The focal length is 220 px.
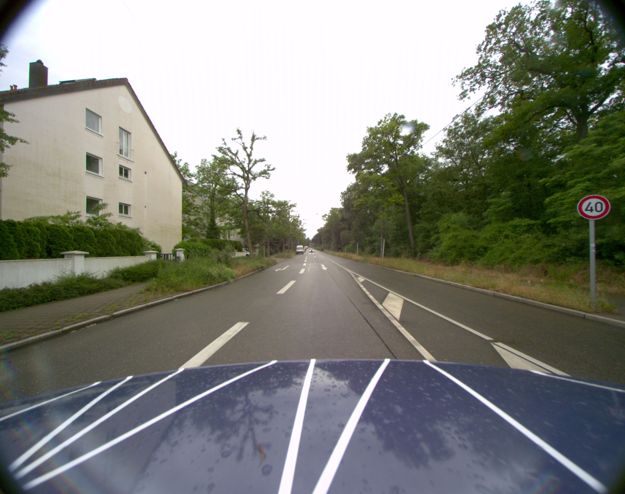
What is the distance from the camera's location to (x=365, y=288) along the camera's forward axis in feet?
29.4

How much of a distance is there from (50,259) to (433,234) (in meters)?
26.0

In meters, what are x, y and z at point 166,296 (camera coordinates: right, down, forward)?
(-4.96, 1.60, 7.39)

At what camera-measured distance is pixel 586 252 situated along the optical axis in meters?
10.7

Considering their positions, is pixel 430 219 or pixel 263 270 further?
pixel 430 219

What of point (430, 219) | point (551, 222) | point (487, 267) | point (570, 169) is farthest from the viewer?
point (430, 219)

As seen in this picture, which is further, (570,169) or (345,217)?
(345,217)

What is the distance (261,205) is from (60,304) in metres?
13.3

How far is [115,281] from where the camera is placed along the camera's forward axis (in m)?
9.15

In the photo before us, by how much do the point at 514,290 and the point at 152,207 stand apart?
909 inches

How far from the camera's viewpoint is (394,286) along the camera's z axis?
9526 millimetres

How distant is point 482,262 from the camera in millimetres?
15454

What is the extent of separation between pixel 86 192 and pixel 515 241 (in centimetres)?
2666

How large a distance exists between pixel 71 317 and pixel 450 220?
79.5ft

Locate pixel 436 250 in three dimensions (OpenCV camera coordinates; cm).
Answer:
(1134, 14, 2026)

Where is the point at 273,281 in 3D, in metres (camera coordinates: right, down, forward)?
(-2.03, 1.62, 11.02)

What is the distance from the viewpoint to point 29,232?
7048 mm

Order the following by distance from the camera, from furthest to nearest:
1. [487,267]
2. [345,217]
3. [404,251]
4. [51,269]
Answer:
[345,217]
[404,251]
[487,267]
[51,269]

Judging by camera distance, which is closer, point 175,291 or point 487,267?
point 175,291

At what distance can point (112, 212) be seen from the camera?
48.6 ft

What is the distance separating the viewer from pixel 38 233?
7.50 m

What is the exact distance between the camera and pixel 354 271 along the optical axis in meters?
15.2

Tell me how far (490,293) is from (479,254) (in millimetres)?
10860
